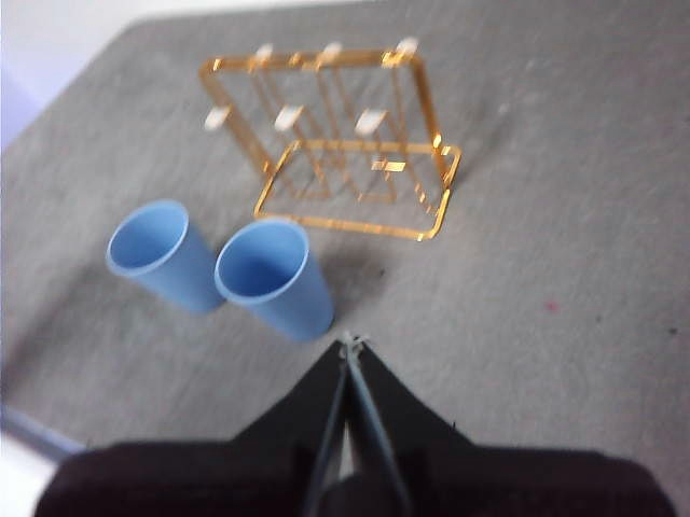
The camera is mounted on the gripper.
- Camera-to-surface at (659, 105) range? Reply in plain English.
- I'd say 501 millimeters.
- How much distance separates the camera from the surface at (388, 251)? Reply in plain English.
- Depth: 497 millimeters.
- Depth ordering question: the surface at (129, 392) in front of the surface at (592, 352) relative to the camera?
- no
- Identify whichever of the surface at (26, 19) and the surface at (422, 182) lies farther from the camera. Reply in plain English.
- Looks like the surface at (26, 19).
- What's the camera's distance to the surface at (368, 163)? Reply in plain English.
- Estimated at 576 millimeters.
